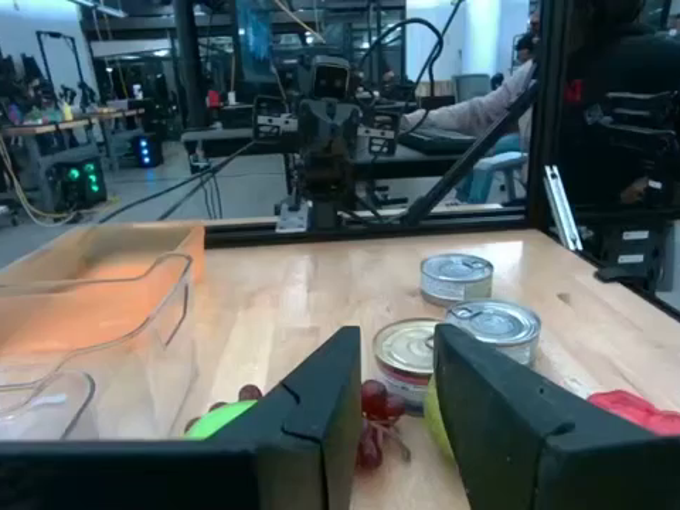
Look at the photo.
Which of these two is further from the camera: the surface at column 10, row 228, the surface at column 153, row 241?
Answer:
The surface at column 10, row 228.
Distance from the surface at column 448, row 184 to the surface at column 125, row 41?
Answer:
About 521.6 cm.
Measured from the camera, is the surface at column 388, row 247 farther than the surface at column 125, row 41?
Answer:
Nope.
